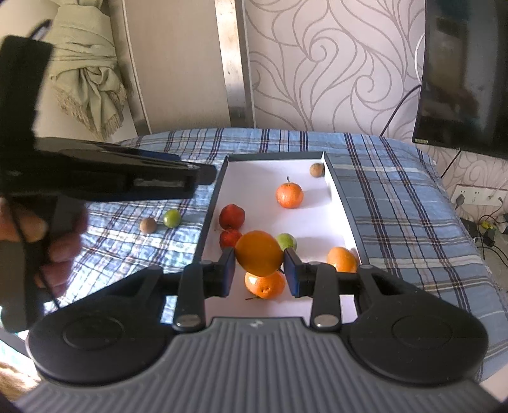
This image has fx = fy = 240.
The translation of the large orange @ (258,253) that puts it where the brown fruit @ (316,169) is, in camera coordinates, is 4 inches right, 3 inches up and 10 inches forward.
The tray @ (321,224) sits, compared with the green fruit @ (171,217), to the right in the photo.
Pushing the large orange @ (258,253) to the tray @ (321,224) moves it, in depth from the camera, farther
the depth move for the large orange @ (258,253) to reach the green fruit @ (171,217), relative to the camera, is farther
